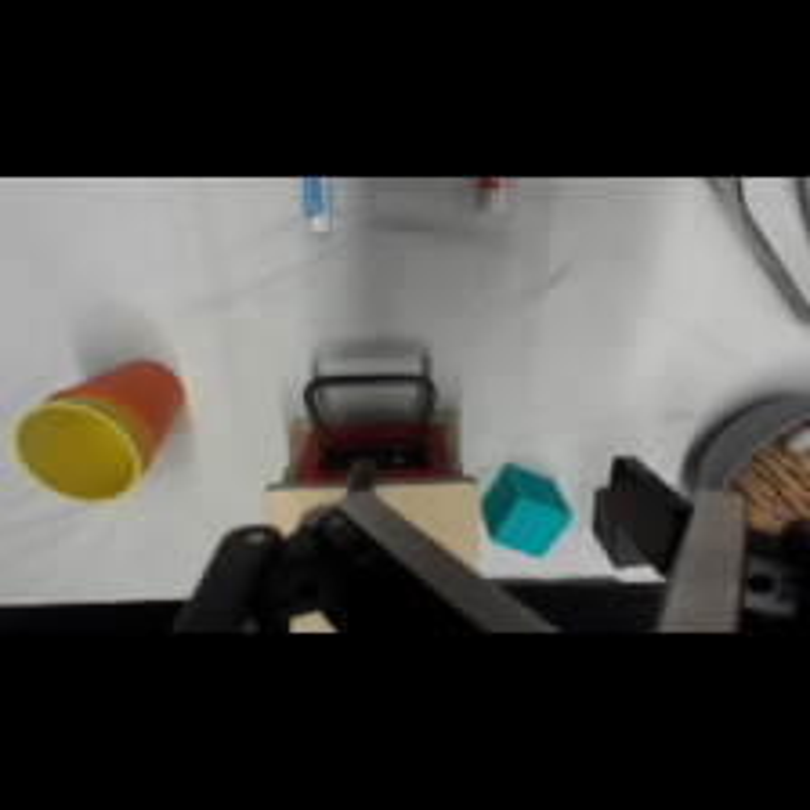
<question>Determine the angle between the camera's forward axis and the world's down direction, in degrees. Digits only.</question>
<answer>25</answer>
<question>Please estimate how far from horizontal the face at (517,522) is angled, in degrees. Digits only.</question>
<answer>2</answer>
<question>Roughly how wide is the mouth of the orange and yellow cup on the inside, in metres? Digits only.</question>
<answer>0.072</answer>
